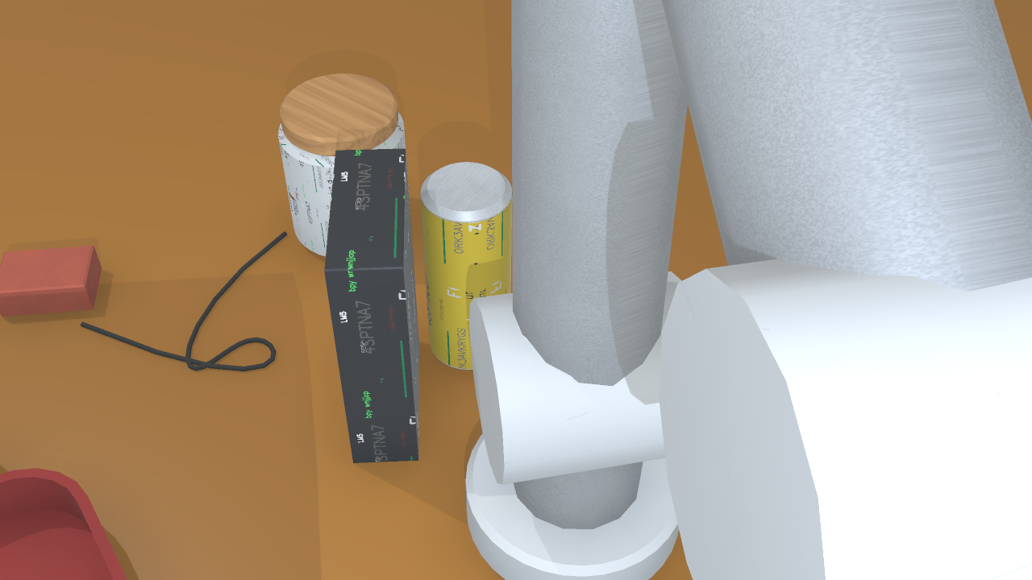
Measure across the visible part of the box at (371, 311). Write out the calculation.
Physical span ≈ 18.5 cm
Opposite edges: (360, 150), (382, 462)
Span in pixels = √((382 − 360)² + (462 − 150)²) = 313 px
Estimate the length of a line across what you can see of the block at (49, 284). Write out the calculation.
Physical span ≈ 4.5 cm
Opposite edges: (47, 249), (52, 312)
Span in pixels = √((52 − 47)² + (312 − 249)²) = 63 px
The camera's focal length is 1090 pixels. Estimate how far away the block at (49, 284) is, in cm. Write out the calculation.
Depth = focal length × physical span / span in pixels = 1090 × 4.5 / 63 = 77.9 cm
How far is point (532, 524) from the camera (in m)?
0.58
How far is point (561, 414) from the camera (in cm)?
49.9
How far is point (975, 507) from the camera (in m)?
0.19
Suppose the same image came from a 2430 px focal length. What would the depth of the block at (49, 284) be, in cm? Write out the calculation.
Depth = focal length × physical span / span in pixels = 2430 × 4.5 / 63 = 173.6 cm
